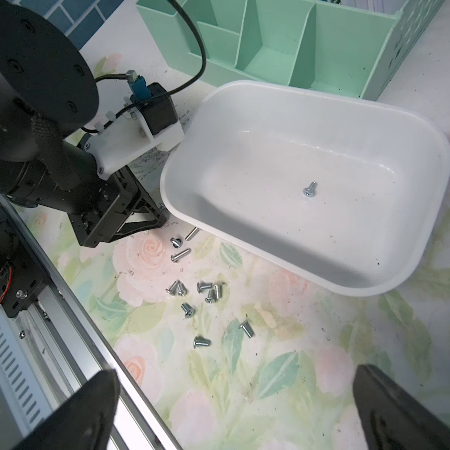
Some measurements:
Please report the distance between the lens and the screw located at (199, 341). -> 27.0 cm
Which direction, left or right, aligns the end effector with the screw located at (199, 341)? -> left
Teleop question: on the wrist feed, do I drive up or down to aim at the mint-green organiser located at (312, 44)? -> up
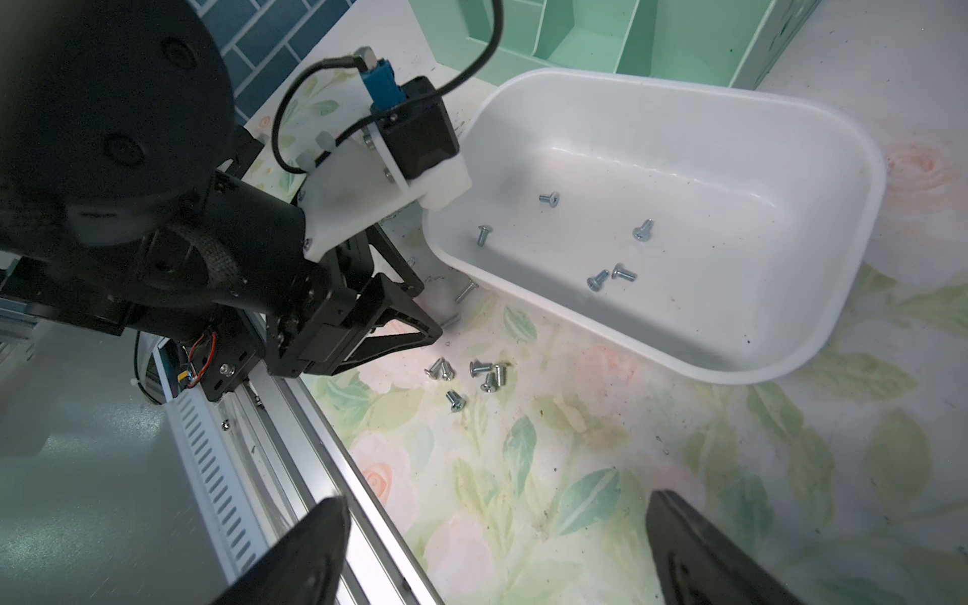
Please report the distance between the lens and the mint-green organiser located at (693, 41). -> 25.9 cm
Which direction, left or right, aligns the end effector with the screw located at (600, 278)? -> right
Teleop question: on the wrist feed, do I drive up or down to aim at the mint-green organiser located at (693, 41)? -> up
